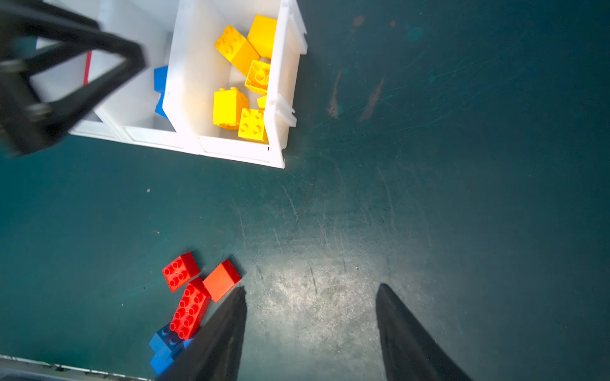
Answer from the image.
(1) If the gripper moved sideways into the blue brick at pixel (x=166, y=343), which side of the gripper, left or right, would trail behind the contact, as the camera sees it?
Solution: right
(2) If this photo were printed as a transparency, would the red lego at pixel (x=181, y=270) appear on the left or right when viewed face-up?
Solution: left
